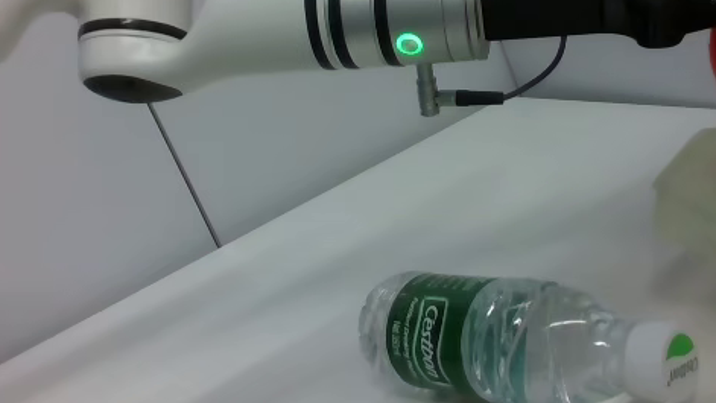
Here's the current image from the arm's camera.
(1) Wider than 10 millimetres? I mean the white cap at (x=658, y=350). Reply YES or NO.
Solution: YES
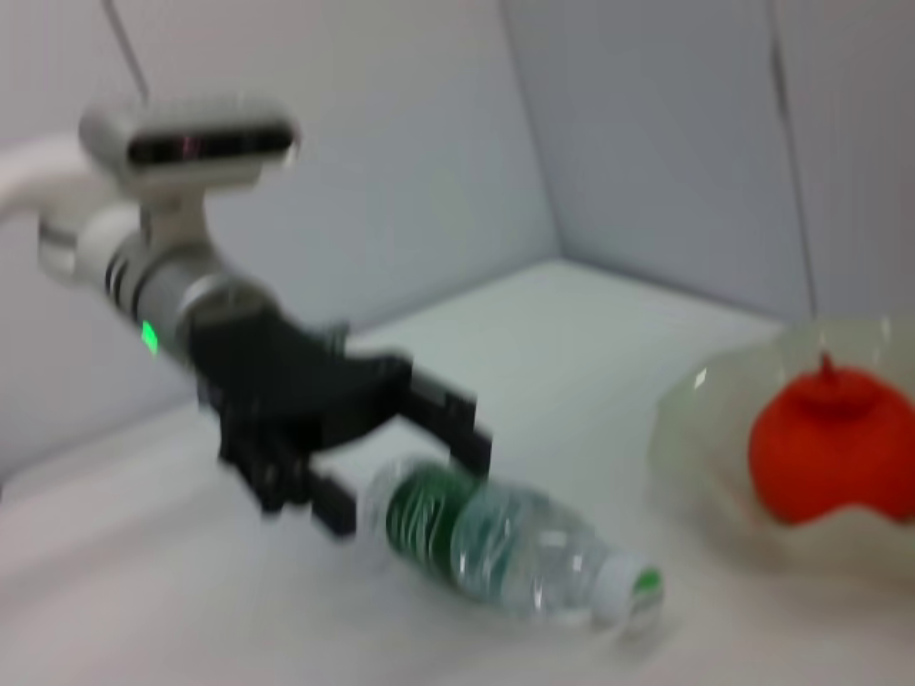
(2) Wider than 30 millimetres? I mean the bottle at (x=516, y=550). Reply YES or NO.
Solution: YES
